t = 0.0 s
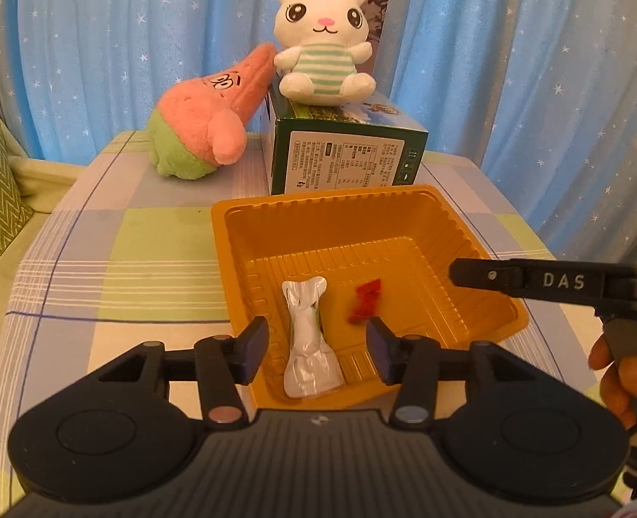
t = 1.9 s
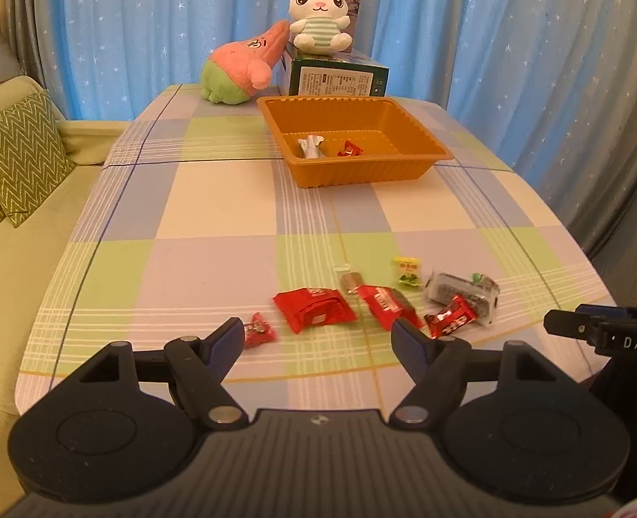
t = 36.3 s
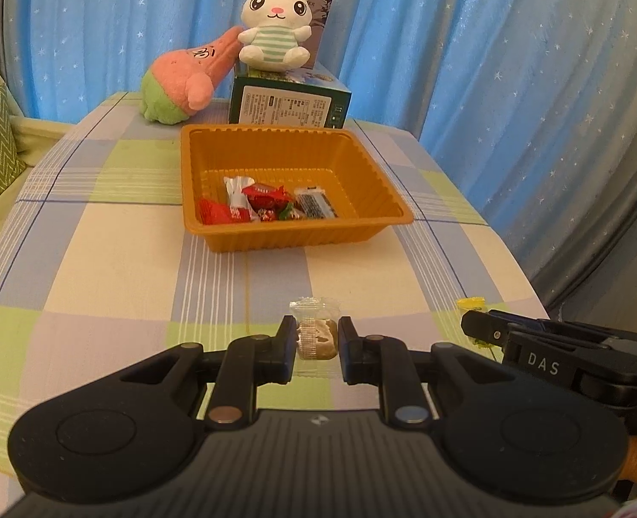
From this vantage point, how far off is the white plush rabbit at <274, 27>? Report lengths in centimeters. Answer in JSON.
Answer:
{"result_cm": 42.1}
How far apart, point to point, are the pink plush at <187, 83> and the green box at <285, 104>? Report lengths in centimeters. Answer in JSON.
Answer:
{"result_cm": 18.5}
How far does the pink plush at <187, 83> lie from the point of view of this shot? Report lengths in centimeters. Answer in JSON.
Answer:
{"result_cm": 46.6}
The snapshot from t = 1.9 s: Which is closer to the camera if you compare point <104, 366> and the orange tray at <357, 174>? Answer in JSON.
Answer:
{"result": "point <104, 366>"}
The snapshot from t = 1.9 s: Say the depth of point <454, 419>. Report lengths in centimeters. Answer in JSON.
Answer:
{"result_cm": 5.6}
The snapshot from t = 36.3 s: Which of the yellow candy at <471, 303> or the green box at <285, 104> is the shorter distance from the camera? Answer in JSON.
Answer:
{"result": "yellow candy"}
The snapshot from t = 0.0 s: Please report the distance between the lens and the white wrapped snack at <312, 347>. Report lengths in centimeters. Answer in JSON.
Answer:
{"result_cm": 26.1}
